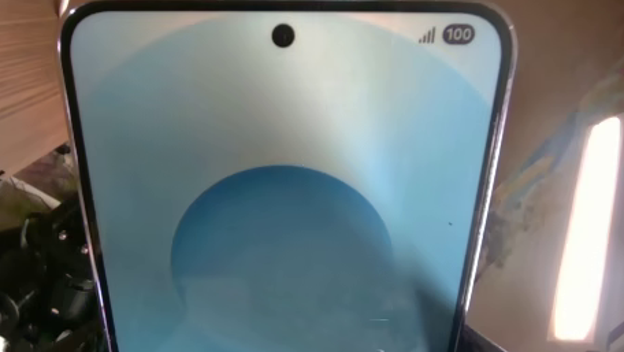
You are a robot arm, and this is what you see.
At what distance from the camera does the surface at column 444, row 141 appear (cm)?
7.4

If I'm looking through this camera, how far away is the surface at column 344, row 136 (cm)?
7.3

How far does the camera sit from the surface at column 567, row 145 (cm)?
240.6

